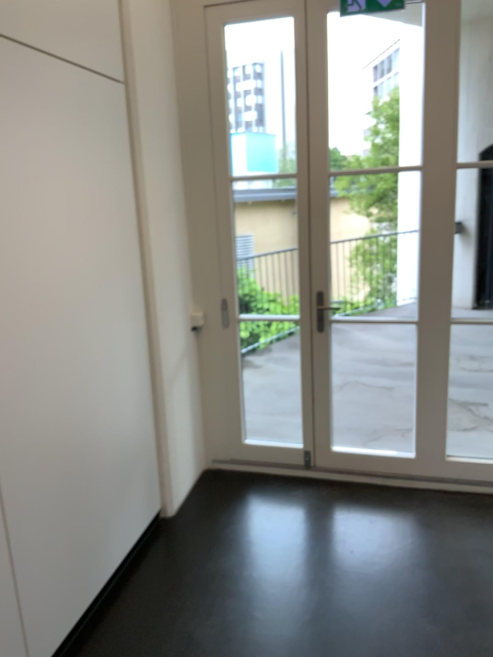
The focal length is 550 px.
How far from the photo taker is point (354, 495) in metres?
3.04

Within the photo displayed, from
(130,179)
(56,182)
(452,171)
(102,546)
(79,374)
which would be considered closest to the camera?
(56,182)

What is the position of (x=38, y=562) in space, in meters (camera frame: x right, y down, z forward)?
(-0.70, 0.82, 1.89)

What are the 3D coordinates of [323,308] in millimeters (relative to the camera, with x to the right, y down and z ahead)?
(429, -73, 3049)

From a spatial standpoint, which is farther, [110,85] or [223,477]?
[223,477]

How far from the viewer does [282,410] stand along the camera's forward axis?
4.09m

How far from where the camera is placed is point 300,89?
280cm

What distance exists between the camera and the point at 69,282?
6.71 feet

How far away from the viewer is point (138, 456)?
2.65 metres

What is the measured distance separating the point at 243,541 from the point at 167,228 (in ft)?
5.29

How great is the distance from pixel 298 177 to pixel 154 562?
2018 mm

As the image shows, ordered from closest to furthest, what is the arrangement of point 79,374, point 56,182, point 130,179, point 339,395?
point 56,182 < point 79,374 < point 130,179 < point 339,395

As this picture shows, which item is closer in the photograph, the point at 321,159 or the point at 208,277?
the point at 321,159

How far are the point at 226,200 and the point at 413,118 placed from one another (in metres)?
1.04

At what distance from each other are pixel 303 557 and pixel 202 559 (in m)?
0.46

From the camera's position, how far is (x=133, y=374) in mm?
2586

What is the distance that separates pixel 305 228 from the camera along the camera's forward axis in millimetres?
2934

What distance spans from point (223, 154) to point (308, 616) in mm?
2251

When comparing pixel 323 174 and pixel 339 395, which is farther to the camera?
pixel 339 395

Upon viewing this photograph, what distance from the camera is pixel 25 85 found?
1792mm

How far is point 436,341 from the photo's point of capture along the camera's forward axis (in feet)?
9.53

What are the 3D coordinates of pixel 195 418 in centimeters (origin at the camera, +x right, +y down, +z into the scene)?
(-30, 58, 330)

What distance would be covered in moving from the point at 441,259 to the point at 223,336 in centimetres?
126
